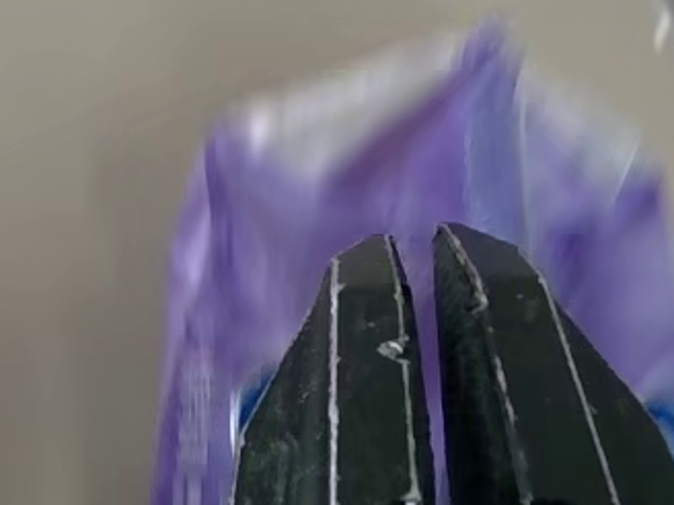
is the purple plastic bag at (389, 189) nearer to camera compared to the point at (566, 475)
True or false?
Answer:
False.
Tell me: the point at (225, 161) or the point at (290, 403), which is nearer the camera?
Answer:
The nearer one is the point at (290, 403).
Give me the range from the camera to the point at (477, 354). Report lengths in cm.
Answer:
It's 7.3 cm away.
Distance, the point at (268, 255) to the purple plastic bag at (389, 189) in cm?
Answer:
Looks like 2.2 cm.
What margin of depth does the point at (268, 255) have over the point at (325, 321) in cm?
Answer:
5.6 cm, approximately.
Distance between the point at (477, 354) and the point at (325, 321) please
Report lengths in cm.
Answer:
Somewhere around 1.4 cm.
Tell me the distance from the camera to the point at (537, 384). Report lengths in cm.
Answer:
Maybe 6.9 cm.
